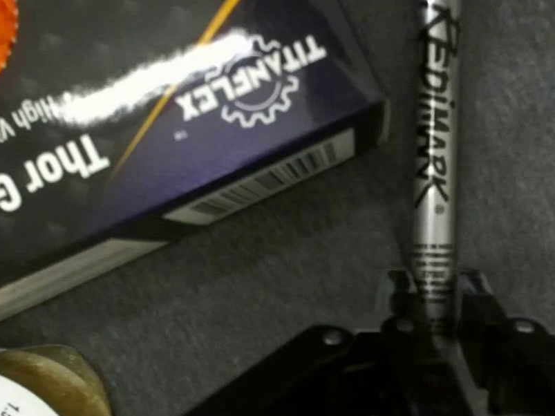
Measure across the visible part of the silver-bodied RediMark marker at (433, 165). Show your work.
Real size ≈ 1.3 cm
Opposite edges: (416, 165), (456, 166)
Apparent size = √((456 - 416)² + (166 - 165)²) = 40 px
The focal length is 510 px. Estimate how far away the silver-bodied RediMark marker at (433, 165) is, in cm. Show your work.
Depth = focal length · real size / apparent size = 510 · 1.3 / 40 = 16.6 cm
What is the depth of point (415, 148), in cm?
16.1
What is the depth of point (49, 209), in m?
0.119
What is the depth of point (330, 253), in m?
0.175
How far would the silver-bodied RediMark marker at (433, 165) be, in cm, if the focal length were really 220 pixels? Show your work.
Depth = focal length · real size / apparent size = 220 · 1.3 / 40 = 7.2 cm
